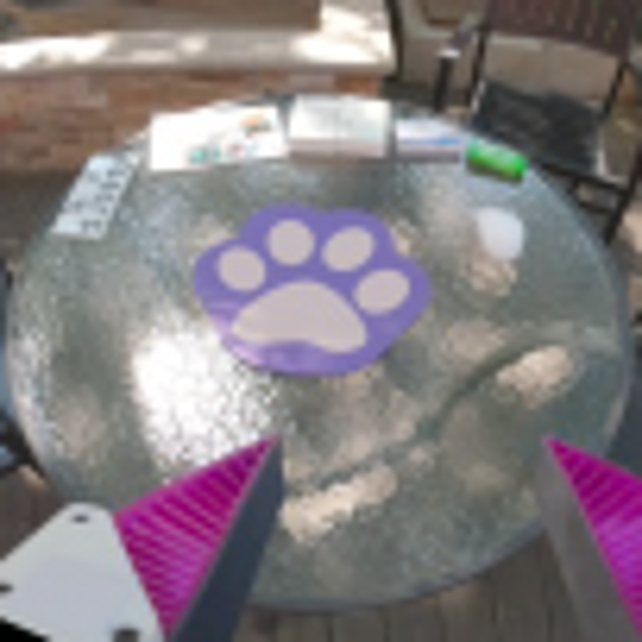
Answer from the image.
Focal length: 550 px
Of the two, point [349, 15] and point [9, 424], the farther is point [349, 15].
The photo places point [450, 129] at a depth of 82.5cm.
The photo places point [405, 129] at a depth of 81.9cm.
